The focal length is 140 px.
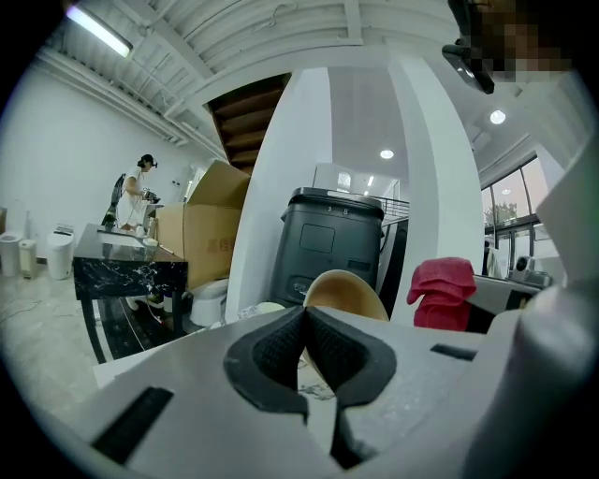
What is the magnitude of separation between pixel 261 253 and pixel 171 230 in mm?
558

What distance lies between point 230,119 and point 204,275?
7.751ft

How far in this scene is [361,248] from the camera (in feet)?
2.154

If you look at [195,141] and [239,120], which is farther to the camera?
[195,141]

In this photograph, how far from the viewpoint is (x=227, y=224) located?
85.8cm

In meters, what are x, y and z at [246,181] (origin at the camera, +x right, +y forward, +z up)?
(-0.338, 0.805, 0.359)

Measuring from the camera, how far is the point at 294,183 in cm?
121.0

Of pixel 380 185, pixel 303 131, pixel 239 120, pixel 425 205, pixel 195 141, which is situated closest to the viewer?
pixel 425 205

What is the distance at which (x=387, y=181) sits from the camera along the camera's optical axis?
3.684 meters

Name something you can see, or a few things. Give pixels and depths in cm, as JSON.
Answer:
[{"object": "wooden bowl", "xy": [349, 291], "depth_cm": 14.5}, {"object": "dark bin", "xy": [327, 233], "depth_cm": 67.0}]

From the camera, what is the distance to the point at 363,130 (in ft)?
9.539

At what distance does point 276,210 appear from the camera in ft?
3.211

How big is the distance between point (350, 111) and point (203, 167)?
3.776m

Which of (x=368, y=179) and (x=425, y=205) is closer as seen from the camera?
(x=425, y=205)

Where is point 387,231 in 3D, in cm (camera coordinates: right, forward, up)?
(67.4, 101.2, 5.8)

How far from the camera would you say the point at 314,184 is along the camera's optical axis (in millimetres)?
1835

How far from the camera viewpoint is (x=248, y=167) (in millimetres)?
2287

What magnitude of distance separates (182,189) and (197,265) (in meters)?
3.167
